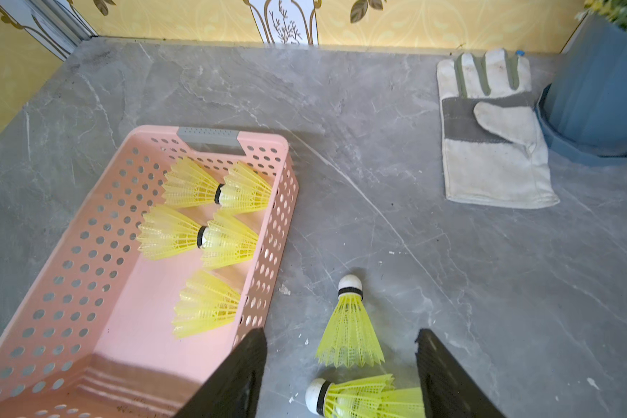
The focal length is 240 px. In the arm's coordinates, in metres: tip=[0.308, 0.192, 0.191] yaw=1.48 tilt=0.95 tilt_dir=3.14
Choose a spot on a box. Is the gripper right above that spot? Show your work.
Box: at (76, 266)
Where the gripper would land: (354, 341)
Offset right in the picture ≈ -0.295 m
Offset up in the picture ≈ 0.063 m
Picture right, in the arm's axes = (cos(yaw), sin(yaw)) = (cos(1.48), sin(1.48)) = (0.091, 0.996)
Picture up, in the arm's axes = (-sin(yaw), cos(yaw)) = (-0.996, 0.091)
Move = offset right × picture right + offset up × picture up = -0.295 × (0.091, 0.996) + 0.063 × (-0.996, 0.091) = (-0.090, -0.288) m
New position = tip + move = (0.308, 0.192) + (-0.090, -0.288) = (0.218, -0.096) m
Length of the move = √((-0.090)² + (-0.288)²) = 0.302 m
Lined up (within 0.02 m)? 0.302 ≥ 0.02, so no
